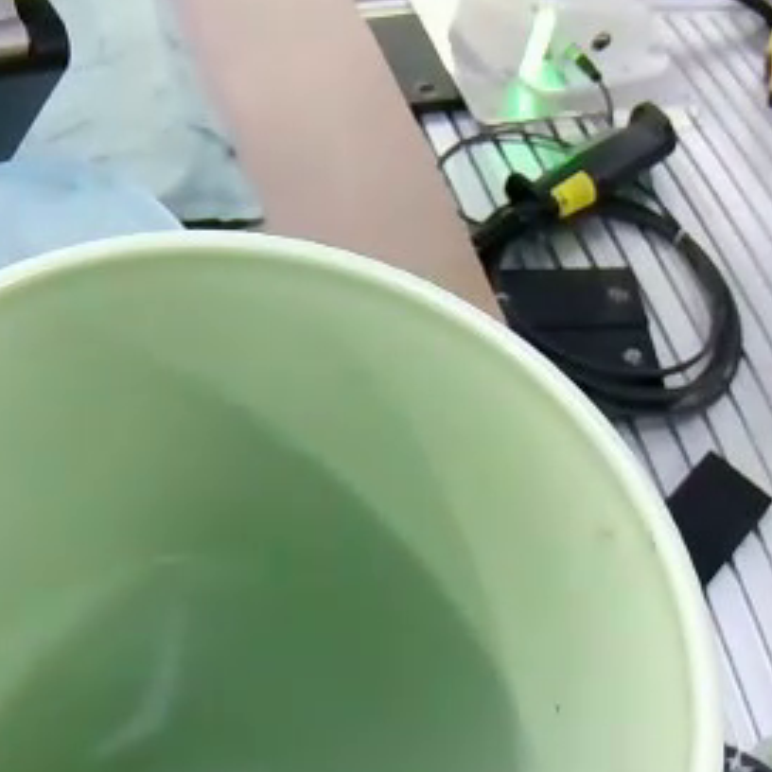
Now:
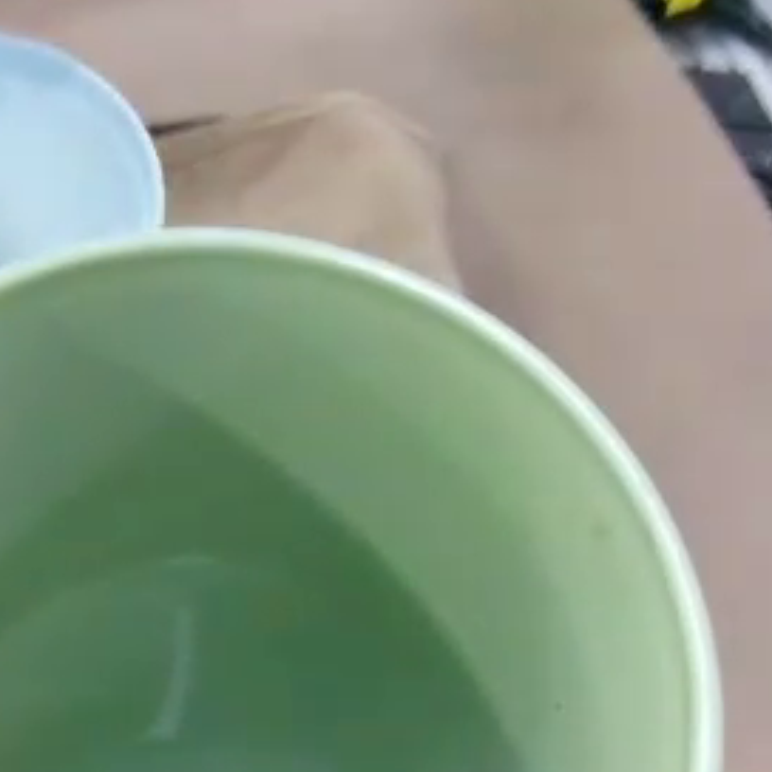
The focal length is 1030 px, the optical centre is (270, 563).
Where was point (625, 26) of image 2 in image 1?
[477, 298]
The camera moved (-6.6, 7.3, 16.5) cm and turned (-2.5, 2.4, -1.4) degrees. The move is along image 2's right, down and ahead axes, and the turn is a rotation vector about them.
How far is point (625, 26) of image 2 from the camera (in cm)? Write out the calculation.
In image 1: (477, 298)
Lens distortion: too large to triangulate
Depth ~ 42.3 cm
